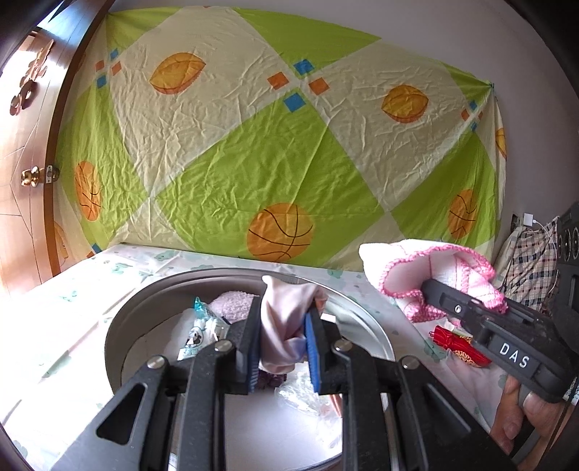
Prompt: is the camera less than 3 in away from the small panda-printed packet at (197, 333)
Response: No.

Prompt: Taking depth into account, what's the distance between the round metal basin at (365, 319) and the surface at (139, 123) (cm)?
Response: Roughly 59.9 cm.

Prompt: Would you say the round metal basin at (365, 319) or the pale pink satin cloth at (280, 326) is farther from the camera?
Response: The round metal basin.

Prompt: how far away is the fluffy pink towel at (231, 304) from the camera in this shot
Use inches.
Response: Roughly 10.1 in.

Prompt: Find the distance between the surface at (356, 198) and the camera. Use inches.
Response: Roughly 18.6 in.

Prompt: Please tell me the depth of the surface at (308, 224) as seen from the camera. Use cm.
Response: Roughly 48.8 cm.

